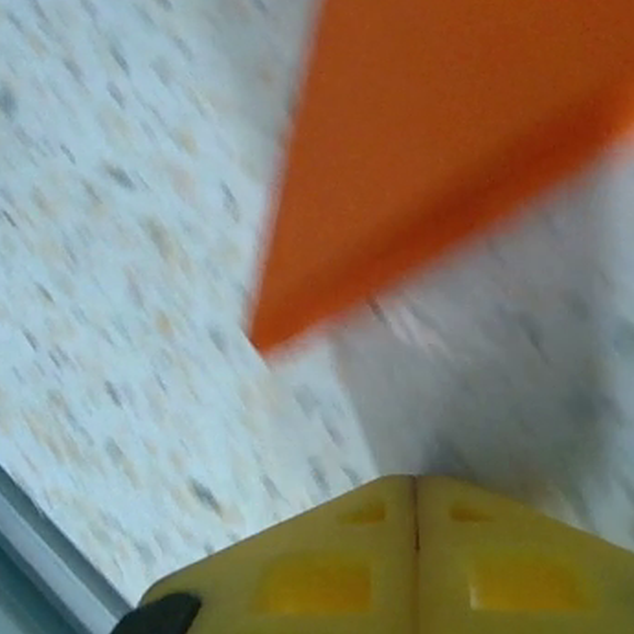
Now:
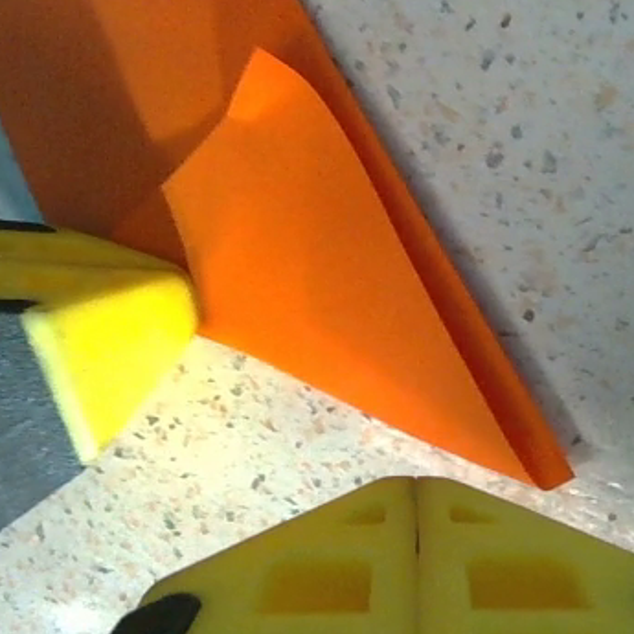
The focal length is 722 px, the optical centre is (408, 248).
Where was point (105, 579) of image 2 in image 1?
[123, 194]
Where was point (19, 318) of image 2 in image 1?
out of view
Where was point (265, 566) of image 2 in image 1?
on the gripper
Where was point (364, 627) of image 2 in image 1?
on the gripper
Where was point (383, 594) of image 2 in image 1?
on the gripper
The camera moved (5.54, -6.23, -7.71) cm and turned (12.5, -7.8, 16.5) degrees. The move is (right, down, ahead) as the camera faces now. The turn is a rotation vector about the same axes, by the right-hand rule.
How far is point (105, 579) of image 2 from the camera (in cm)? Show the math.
In image 1: (123, 194)
Lens distortion: small
Without the rotation = (123, 194) rotated by (-12.5, 7.8, -16.5) degrees = (245, 417)
Parallax in y = 417 - 579 = -162 px
Pixels from centre = 417 - 248 = 169 px
Depth = (focal length × move down - pixels from centre × move ahead) / parallax = (722 × (-6.23) - 169 × (-7.71)) / (-162) = (-4498.06 - (-1302.99)) / (-162) = -3195.07 / (-162) = 19.7 cm
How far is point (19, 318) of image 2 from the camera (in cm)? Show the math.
In image 1: out of view, so can't triangulate
Estimated depth ≈ 12.5 cm
